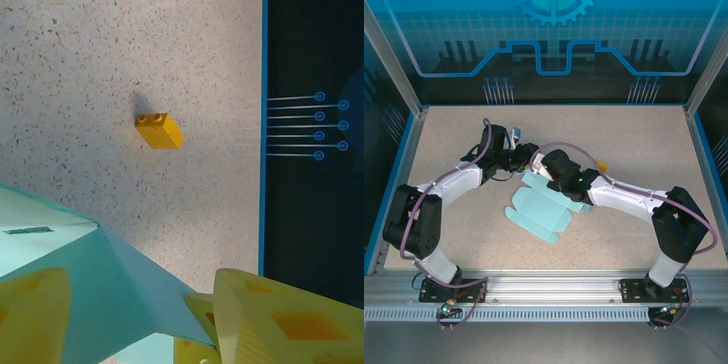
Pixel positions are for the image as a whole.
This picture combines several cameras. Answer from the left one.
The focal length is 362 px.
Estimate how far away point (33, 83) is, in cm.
24.7
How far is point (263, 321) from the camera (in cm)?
6.4
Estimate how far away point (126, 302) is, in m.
0.098
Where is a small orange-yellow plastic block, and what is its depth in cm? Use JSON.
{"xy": [159, 129], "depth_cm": 33.3}
